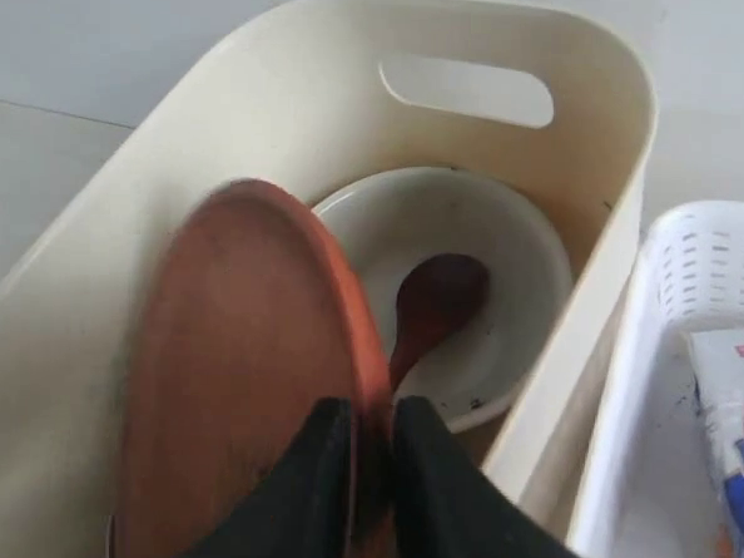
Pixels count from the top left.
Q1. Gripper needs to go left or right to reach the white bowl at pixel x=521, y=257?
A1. right

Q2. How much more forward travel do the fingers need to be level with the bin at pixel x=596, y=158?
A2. 4.5 inches

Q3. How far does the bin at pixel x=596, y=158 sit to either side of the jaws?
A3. right 3.1 inches

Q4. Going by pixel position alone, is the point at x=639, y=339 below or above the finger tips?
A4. above

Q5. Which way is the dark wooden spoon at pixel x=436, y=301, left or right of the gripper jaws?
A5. right

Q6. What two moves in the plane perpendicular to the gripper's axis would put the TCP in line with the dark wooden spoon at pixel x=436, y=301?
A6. right 1.2 inches; down 1.4 inches

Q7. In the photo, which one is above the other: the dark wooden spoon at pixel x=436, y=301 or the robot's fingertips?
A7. the dark wooden spoon at pixel x=436, y=301

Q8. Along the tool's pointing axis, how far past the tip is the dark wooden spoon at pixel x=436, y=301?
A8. 6.1 inches

